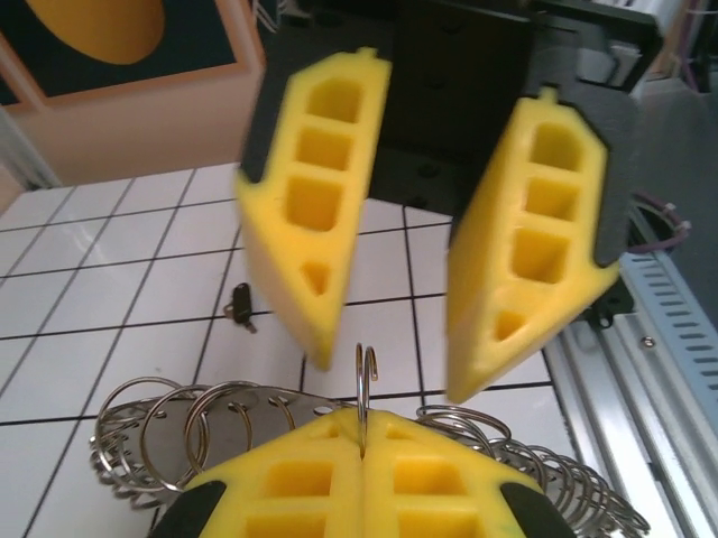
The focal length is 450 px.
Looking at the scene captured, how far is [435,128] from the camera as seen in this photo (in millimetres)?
131

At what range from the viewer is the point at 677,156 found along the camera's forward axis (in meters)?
0.496

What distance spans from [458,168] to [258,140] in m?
0.071

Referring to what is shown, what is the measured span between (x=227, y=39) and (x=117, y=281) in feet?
1.185

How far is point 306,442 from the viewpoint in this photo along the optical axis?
0.077 metres

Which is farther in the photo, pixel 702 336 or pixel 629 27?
pixel 702 336

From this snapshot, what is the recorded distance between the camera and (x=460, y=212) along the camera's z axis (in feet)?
0.449

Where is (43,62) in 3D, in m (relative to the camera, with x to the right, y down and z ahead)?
(-0.453, -0.302, 0.634)

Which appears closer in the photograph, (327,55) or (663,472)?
(327,55)

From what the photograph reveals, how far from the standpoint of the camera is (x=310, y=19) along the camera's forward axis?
0.373ft

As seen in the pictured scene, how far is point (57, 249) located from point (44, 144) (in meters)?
0.266

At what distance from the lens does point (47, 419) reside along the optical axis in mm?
391

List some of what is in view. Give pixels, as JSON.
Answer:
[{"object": "keyring", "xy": [361, 376]}]

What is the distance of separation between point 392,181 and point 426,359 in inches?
9.83

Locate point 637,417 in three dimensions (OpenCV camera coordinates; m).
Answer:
(0.198, 0.103, 0.310)

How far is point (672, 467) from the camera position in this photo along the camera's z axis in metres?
0.285

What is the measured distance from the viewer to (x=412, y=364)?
0.369 metres

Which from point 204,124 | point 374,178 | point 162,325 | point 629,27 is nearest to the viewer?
point 629,27
